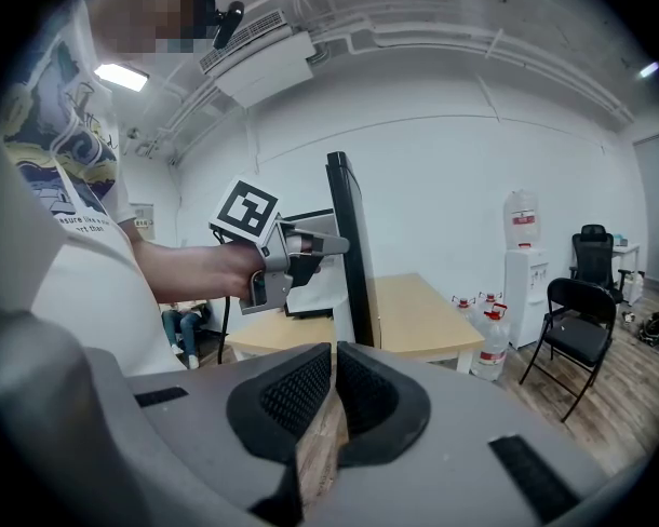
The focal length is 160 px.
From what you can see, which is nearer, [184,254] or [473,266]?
[184,254]

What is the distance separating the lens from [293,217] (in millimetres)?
655

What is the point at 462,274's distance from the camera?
3.710 feet

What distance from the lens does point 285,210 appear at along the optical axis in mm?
1551

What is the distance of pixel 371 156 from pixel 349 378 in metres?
1.581

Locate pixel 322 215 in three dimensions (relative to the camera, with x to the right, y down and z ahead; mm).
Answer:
(-29, -198, 654)

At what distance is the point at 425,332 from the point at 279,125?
7.225ft

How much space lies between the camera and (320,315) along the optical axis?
77.7 cm

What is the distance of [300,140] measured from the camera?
1.415m

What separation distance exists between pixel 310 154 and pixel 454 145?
132.8 centimetres

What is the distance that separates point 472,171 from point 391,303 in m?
1.368

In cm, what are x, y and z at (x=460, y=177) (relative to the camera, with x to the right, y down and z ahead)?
(109.7, -72.3, 104.7)

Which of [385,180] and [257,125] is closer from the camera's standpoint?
[385,180]

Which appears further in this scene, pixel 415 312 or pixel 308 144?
pixel 308 144

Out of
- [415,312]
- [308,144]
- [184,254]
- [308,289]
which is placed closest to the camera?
[184,254]

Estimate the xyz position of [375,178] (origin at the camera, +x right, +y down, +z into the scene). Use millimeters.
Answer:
(388, -724, 1267)

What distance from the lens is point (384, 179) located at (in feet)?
4.092

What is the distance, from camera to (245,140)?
5.226ft

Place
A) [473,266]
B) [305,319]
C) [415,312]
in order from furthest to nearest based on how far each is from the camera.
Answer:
[473,266] > [305,319] > [415,312]

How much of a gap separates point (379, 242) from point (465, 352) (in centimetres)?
105.6

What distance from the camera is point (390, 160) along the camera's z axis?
1.208m

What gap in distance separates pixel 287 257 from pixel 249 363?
13.1 centimetres

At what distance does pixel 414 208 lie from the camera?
1.204 meters
